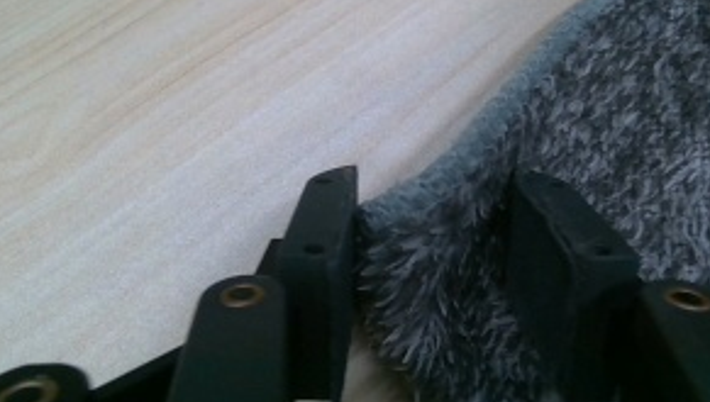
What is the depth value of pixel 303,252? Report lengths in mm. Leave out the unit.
74
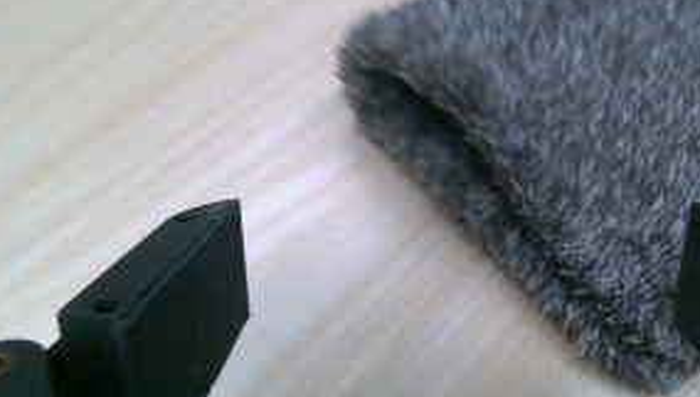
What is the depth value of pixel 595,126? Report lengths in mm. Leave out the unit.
138
